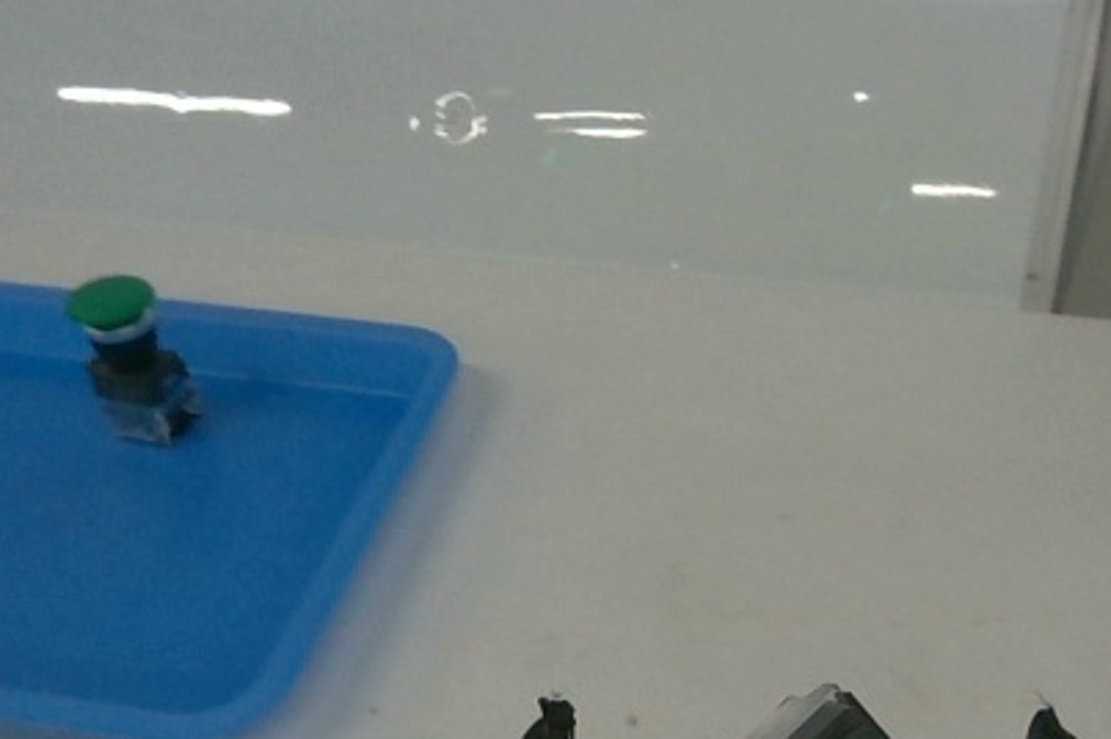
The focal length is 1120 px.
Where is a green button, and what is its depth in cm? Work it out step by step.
Location: (108, 304)
Endpoints: (67, 303), (150, 303)
Apparent size = 150 − 67 = 83 px
True size ≈ 3.7 cm
Distance from the camera = focal length × true size / apparent size = 1120 × 3.7 / 83 = 49.9 cm
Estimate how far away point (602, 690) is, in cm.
44.8
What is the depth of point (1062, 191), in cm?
65.9
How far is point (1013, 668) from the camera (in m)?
0.46
